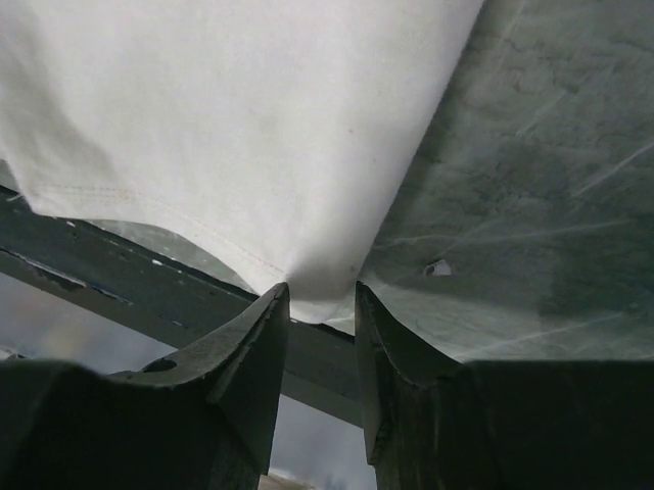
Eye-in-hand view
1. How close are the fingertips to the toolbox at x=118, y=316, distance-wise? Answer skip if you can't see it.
skip
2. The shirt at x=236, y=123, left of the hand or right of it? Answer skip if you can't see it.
left
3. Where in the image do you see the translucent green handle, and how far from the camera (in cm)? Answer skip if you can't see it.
skip
